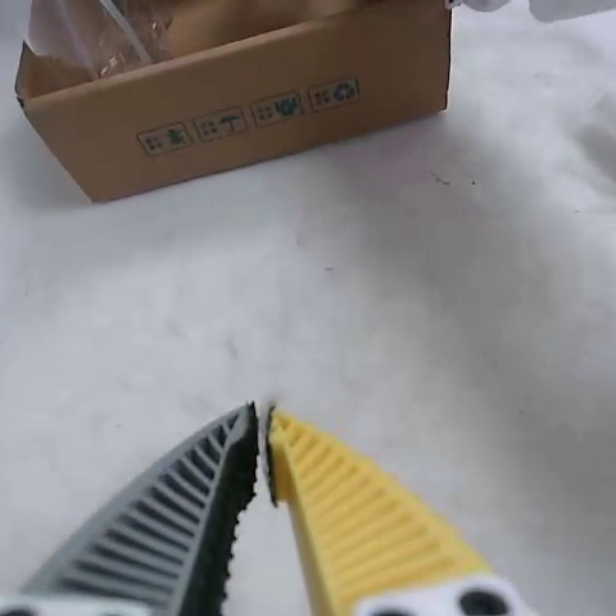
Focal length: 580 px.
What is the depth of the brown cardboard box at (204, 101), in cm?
24.9
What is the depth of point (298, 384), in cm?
21.0
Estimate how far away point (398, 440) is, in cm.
18.9
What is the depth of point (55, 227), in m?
0.282
